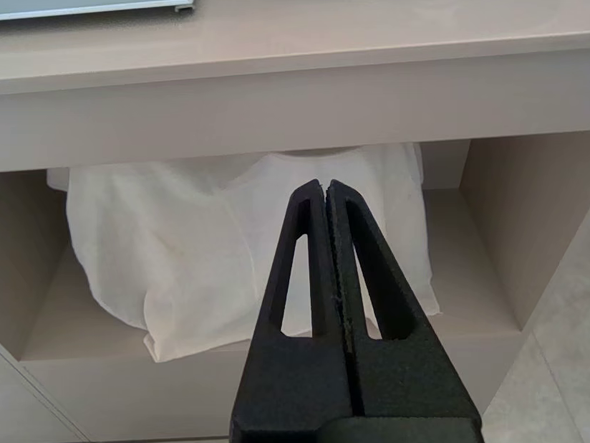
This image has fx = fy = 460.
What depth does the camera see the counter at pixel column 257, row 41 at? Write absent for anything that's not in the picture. 0.403 metres
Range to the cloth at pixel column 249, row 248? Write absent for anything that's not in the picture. 0.681 metres
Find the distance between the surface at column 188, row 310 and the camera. 0.735 metres
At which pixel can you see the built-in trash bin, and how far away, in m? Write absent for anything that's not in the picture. absent
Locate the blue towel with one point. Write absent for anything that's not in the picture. absent
